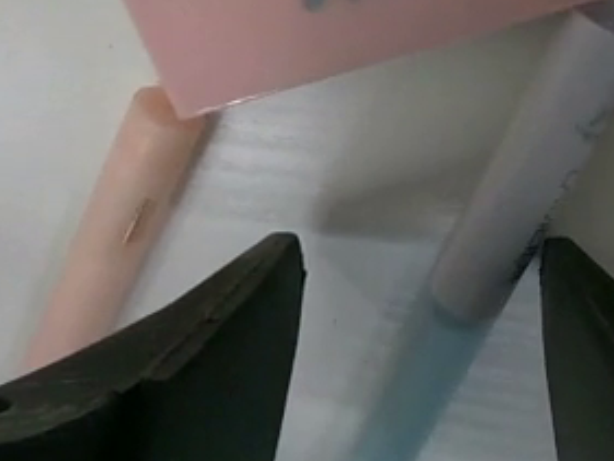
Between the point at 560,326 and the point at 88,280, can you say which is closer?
the point at 560,326

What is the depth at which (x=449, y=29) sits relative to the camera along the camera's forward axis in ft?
0.416

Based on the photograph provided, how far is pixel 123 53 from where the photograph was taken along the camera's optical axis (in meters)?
0.153

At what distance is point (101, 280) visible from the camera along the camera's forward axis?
17.9 centimetres

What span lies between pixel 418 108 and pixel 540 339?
49 millimetres

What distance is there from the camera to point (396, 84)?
138 mm

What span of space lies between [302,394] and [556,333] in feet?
0.220

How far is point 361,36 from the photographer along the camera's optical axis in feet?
0.434

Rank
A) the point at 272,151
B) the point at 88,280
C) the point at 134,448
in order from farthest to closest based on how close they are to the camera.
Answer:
the point at 88,280 → the point at 272,151 → the point at 134,448

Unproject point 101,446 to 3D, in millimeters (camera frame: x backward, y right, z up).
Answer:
(-74, -16, -17)

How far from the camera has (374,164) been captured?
14.7 centimetres

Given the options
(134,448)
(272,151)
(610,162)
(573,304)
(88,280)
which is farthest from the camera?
(88,280)

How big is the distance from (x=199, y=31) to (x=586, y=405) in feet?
0.277

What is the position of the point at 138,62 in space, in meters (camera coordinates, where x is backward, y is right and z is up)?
(-0.153, -0.029, 0.029)

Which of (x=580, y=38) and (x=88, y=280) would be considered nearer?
(x=580, y=38)

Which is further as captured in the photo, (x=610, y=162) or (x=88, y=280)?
(x=88, y=280)

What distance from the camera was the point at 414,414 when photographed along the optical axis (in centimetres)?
16.6

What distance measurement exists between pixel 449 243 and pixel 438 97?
27mm

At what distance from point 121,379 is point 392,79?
0.227 feet

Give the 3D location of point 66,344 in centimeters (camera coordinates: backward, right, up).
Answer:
(-19.0, -4.8, -2.3)

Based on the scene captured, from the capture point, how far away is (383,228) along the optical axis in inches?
6.02

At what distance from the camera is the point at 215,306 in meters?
0.114

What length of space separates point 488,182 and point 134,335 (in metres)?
0.063
